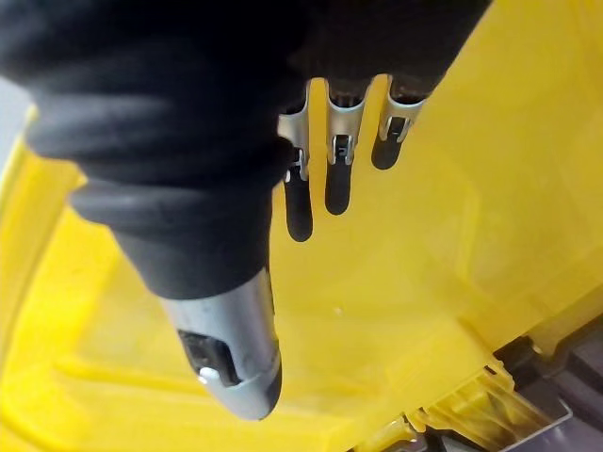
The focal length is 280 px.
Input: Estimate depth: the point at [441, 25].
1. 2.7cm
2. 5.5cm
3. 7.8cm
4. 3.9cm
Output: 2
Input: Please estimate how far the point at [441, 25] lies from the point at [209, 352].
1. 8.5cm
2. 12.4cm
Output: 1
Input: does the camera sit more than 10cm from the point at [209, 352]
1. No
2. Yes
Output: 1
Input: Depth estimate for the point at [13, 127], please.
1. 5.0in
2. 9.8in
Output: 1
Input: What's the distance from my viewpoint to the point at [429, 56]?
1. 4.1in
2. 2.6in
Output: 2
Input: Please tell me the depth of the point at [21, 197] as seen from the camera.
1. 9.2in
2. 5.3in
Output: 2
